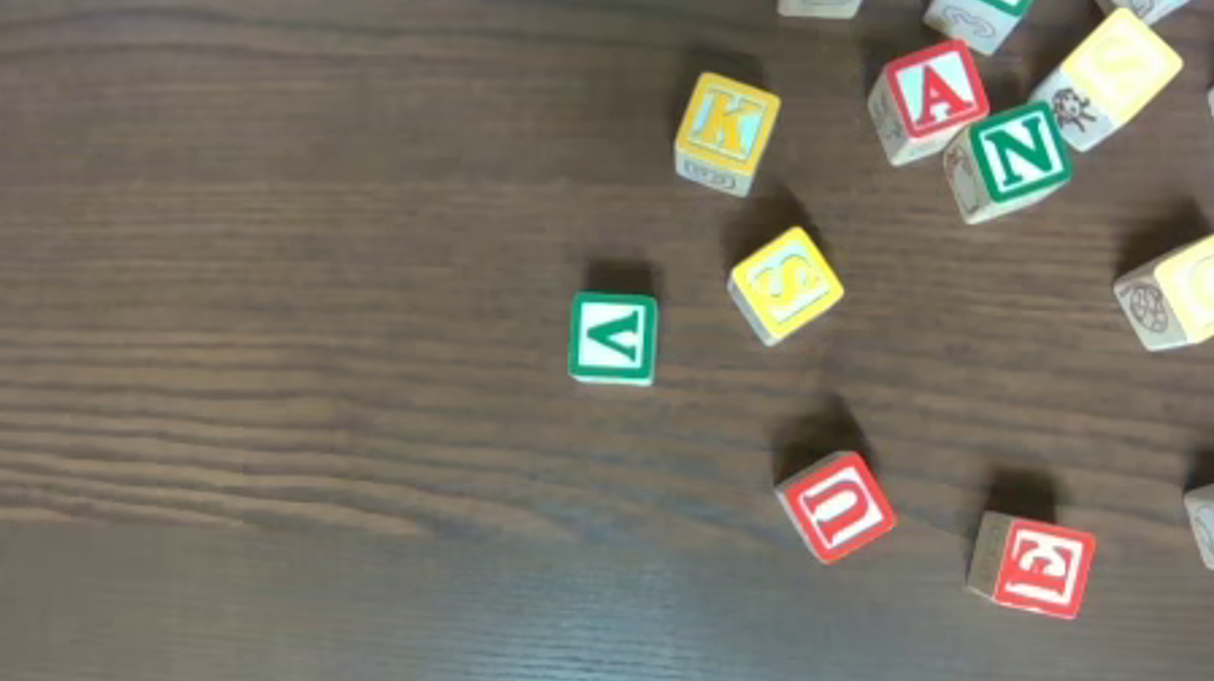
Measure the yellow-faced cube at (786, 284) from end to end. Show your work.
True span ≈ 3.4 cm
Endpoints: (745, 312), (824, 260)
Span in the image = √((824 − 745)² + (312 − 260)²) = 95 px
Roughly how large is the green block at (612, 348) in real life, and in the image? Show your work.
True span ≈ 3.1 cm
Endpoints: (611, 381), (616, 295)
Span in the image = √((616 − 611)² + (381 − 295)²) = 86 px
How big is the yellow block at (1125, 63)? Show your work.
True span ≈ 3.0 cm
Endpoints: (1093, 96), (1156, 33)
Span in the image = √((1156 − 1093)² + (96 − 33)²) = 89 px
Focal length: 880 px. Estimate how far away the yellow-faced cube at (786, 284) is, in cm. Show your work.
Distance = focal length × true span ÷ span in the image = 880 × 3.4 ÷ 95 = 31.5 cm
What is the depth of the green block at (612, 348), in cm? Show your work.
Distance = focal length × true span ÷ span in the image = 880 × 3.1 ÷ 86 = 31.7 cm
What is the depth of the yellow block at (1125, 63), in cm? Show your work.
Distance = focal length × true span ÷ span in the image = 880 × 3.0 ÷ 89 = 29.7 cm
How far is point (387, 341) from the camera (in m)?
0.36
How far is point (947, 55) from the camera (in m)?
0.30
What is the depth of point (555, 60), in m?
0.35
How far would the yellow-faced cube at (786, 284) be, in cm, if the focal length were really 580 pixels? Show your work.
Distance = focal length × true span ÷ span in the image = 580 × 3.4 ÷ 95 = 20.8 cm
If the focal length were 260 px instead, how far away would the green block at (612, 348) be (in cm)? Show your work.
Distance = focal length × true span ÷ span in the image = 260 × 3.1 ÷ 86 = 9.4 cm
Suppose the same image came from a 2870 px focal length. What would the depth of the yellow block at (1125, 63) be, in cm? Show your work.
Distance = focal length × true span ÷ span in the image = 2870 × 3.0 ÷ 89 = 96.7 cm
